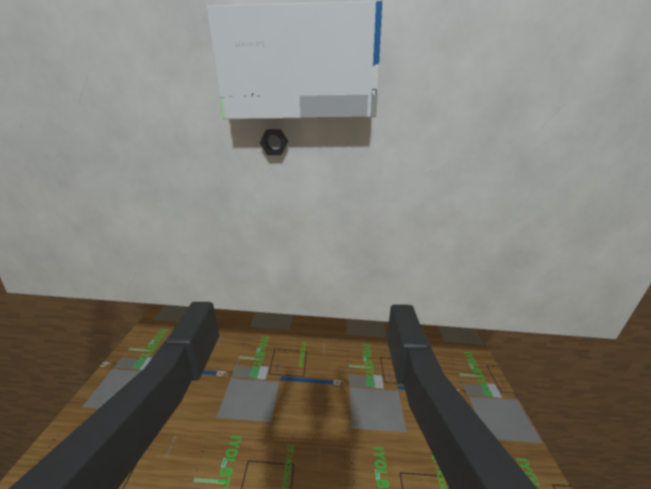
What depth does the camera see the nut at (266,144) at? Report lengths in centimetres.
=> 34 cm
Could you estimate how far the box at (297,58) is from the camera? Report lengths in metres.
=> 0.28 m
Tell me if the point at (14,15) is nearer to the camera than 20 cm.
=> no
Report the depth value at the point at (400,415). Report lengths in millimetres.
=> 618 mm
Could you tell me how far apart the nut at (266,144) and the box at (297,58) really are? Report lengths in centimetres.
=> 9 cm
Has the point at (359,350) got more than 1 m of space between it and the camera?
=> no
